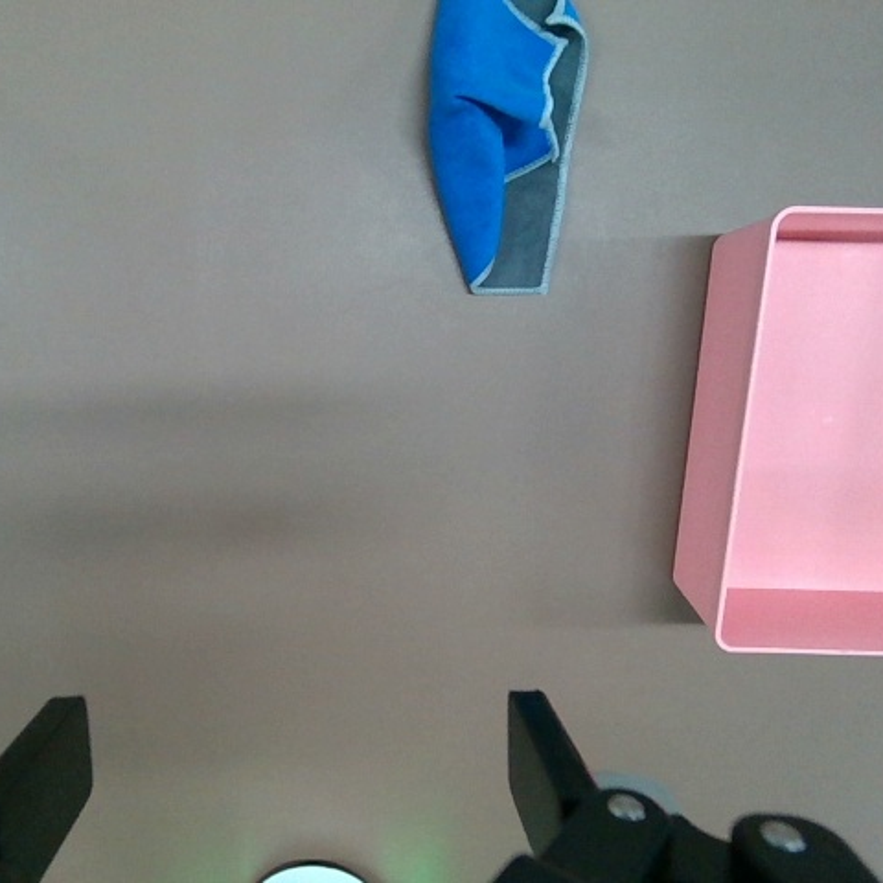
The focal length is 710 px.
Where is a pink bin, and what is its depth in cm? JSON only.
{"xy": [804, 552], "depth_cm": 61.8}
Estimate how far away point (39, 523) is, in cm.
63.8
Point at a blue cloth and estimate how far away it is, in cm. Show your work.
Pixel: (510, 59)
Edges: (430, 144), (572, 148)
Size in pixels = sqrt((572 - 430)^2 + (148 - 144)^2) = 142 px
True size: about 11.5 cm
Distance = focal length * true size / size in pixels = 710 * 11.5 / 142 = 57.5 cm
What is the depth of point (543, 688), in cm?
65.5
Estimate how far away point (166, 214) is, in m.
0.578
